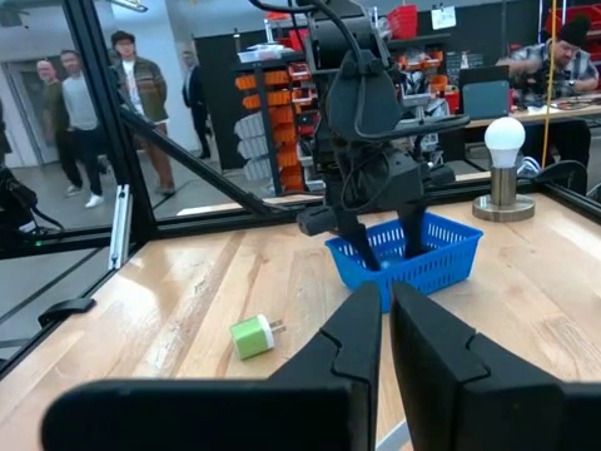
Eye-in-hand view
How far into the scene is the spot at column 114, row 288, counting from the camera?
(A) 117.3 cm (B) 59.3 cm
(B)
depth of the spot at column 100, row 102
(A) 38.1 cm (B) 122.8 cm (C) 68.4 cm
(C)
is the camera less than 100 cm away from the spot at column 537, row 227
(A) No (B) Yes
(B)
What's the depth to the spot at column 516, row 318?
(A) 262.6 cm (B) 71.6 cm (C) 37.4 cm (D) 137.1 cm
(C)
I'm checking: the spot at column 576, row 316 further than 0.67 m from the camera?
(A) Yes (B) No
(B)
